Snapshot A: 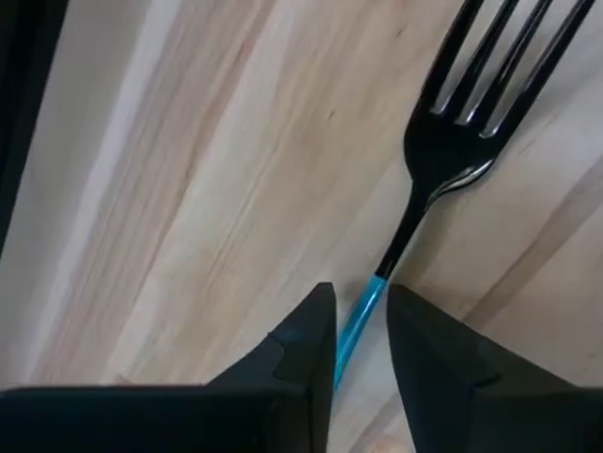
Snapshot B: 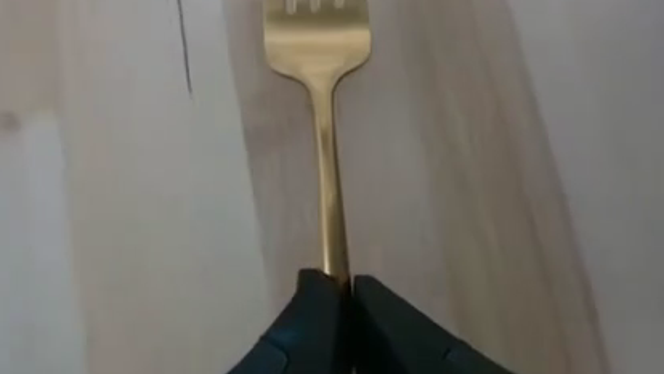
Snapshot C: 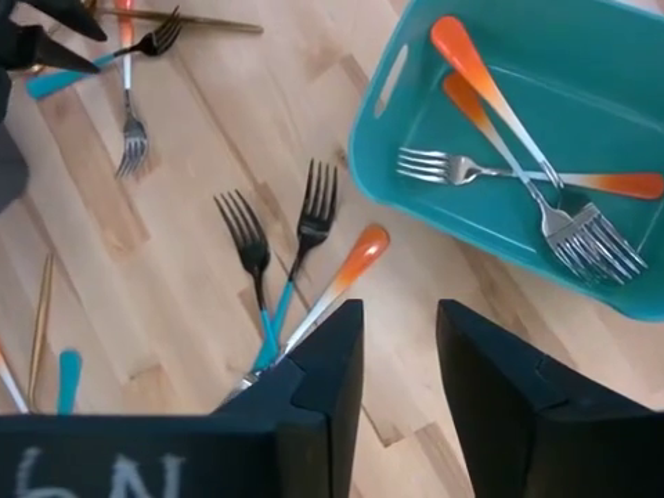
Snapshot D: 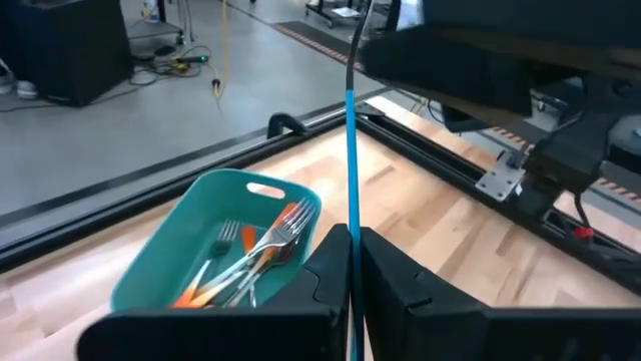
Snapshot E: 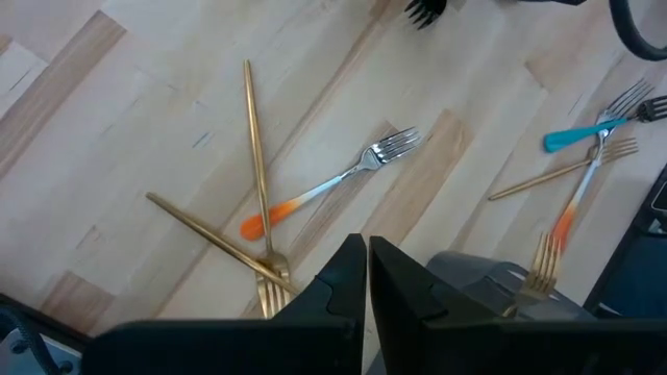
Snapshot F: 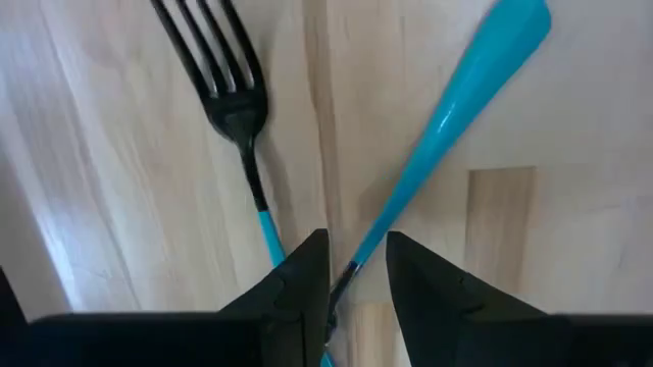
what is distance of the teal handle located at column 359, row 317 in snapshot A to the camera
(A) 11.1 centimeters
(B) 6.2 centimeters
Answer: (A)
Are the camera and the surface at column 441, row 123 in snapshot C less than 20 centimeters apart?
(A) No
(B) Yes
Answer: (A)
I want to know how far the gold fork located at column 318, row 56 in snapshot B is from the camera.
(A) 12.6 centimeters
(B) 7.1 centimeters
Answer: (A)
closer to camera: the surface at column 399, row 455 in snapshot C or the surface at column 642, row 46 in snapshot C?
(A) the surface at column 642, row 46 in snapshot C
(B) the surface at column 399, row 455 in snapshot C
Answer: (A)
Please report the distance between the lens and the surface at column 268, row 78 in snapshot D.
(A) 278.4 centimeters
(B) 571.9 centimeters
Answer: (A)
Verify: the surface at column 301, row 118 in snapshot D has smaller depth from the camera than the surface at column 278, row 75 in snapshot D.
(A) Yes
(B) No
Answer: (A)
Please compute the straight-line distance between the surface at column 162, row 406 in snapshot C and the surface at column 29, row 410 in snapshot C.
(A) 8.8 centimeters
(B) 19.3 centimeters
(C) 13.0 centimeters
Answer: (C)
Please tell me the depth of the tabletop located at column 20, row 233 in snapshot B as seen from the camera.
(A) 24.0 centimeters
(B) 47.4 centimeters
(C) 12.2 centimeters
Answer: (C)
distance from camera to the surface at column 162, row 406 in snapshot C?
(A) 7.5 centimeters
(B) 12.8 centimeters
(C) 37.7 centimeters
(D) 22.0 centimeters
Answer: (C)
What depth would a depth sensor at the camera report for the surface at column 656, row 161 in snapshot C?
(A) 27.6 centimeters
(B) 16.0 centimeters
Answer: (A)
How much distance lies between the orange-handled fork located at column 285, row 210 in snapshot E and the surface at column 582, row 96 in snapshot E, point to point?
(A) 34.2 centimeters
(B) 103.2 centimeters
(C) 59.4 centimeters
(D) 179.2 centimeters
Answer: (A)
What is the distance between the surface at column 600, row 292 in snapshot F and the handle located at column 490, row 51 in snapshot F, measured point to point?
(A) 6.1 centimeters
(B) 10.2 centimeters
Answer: (B)
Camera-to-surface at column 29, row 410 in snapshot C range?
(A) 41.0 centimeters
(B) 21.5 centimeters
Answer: (A)
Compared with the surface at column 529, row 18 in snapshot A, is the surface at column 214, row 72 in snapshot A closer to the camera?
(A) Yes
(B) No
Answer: (B)
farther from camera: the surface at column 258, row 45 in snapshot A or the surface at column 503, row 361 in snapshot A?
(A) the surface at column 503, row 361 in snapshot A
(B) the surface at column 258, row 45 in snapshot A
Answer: (B)
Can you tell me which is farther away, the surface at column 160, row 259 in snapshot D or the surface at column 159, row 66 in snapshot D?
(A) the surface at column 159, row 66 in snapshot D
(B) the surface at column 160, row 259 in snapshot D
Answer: (A)
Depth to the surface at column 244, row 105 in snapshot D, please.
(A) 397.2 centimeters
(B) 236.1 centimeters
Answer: (B)
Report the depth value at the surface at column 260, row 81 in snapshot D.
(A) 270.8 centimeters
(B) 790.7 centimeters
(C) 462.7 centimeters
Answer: (A)
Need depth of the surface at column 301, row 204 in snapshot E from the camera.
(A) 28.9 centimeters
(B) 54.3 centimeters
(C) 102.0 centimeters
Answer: (A)
